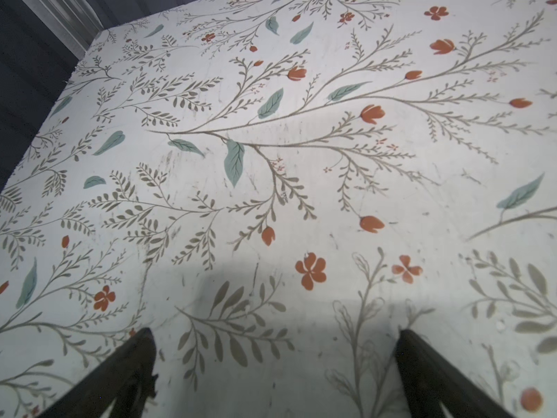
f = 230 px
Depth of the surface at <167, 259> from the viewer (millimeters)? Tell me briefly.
Close to 147 millimetres.
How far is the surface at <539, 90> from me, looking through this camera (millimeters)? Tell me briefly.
Close to 132 millimetres.
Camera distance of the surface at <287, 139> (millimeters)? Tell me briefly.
The depth is 164 millimetres.
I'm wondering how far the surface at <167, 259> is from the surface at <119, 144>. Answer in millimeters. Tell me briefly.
Best guess: 127 millimetres.
